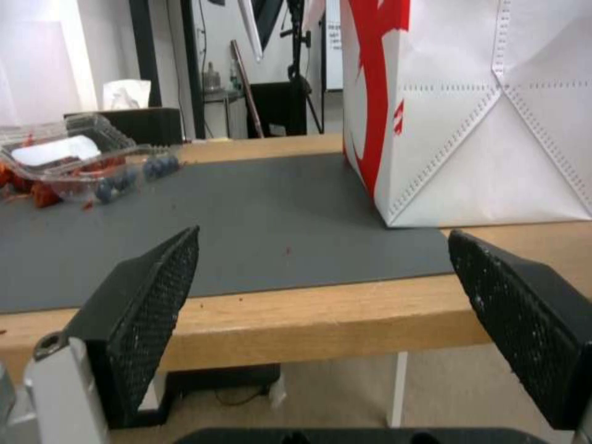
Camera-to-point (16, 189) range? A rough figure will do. Approximately 46 centimeters.
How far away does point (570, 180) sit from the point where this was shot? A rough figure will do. Approximately 27 centimeters.
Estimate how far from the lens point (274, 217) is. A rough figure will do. Approximately 33 centimeters.
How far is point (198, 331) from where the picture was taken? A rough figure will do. Approximately 18 centimeters.
